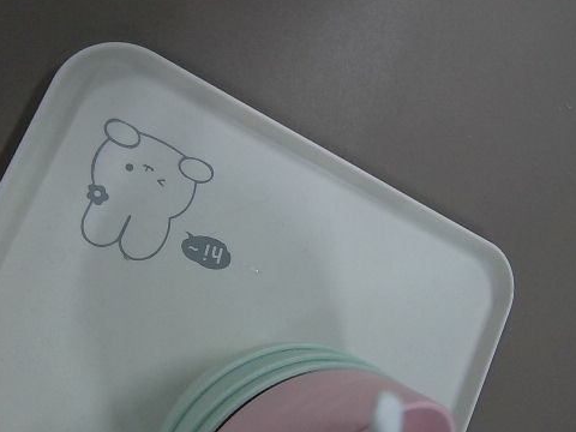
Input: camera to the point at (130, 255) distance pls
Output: The point at (130, 255) has a depth from the camera of 290 mm.
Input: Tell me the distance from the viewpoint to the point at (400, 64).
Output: In this image, the depth of the point at (400, 64) is roughly 350 mm.
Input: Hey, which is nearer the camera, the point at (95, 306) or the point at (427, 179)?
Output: Out of the point at (95, 306) and the point at (427, 179), closest to the camera is the point at (95, 306).
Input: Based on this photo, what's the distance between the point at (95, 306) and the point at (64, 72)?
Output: Going straight from the point at (95, 306) to the point at (64, 72) covers 116 mm.
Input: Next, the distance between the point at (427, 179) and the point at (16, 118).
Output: Between the point at (427, 179) and the point at (16, 118), the distance is 238 mm.
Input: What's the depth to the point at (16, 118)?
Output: Along the camera's viewing axis, the point at (16, 118) is 270 mm out.
